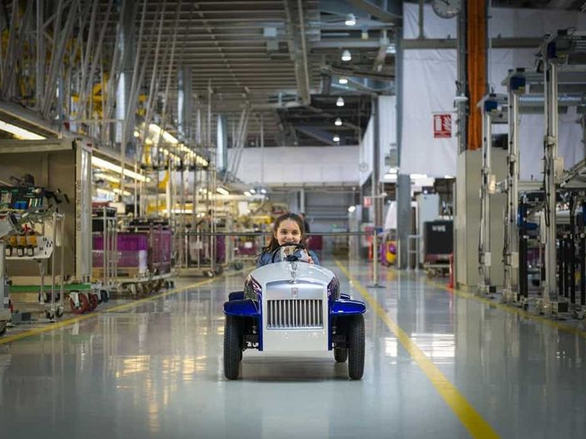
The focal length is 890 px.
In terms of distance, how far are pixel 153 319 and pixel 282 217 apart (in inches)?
190

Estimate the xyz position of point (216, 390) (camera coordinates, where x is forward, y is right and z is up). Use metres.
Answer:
(5.84, -0.50, -1.13)

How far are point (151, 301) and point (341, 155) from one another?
38505 mm

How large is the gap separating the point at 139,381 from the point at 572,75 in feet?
33.4

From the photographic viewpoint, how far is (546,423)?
15.7ft

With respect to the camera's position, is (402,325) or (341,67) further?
(341,67)

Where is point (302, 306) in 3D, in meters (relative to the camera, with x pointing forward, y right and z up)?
(6.16, 0.07, -0.60)

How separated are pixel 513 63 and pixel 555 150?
13325 millimetres

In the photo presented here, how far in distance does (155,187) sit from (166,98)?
105 inches

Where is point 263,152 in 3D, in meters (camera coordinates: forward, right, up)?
(50.80, -1.67, 3.83)

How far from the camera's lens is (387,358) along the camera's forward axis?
24.9ft

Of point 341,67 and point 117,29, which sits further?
point 341,67

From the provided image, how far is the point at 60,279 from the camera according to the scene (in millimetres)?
11816

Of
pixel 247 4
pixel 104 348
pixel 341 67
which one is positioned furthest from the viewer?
pixel 341 67

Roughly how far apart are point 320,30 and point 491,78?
6.61 meters

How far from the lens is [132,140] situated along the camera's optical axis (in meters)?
21.8

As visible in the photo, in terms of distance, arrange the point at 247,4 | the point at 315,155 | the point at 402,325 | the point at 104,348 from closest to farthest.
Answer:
the point at 104,348 < the point at 402,325 < the point at 247,4 < the point at 315,155

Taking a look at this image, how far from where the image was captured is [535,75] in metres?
13.6

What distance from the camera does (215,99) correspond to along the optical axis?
122 ft

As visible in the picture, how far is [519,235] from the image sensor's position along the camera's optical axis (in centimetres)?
1411

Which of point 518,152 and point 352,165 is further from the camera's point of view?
point 352,165

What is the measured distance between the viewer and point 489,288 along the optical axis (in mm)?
16242

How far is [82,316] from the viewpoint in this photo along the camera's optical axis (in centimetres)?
1201
